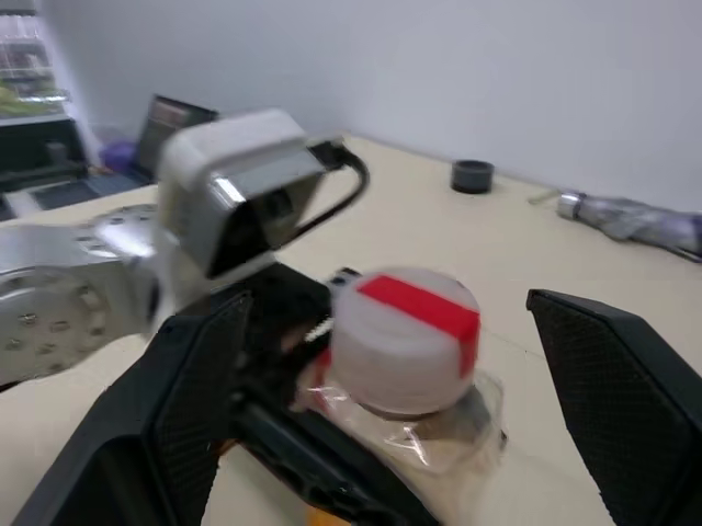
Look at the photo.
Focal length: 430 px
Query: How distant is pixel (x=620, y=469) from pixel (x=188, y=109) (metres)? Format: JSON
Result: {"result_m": 0.987}
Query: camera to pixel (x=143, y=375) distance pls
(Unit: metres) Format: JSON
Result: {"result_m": 0.066}
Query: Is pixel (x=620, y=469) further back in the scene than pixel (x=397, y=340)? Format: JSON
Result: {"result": false}
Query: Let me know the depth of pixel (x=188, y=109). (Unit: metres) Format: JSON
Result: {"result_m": 0.909}
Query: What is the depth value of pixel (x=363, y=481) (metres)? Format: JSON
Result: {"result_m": 0.108}
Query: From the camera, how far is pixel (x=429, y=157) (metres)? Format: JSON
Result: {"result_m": 0.782}
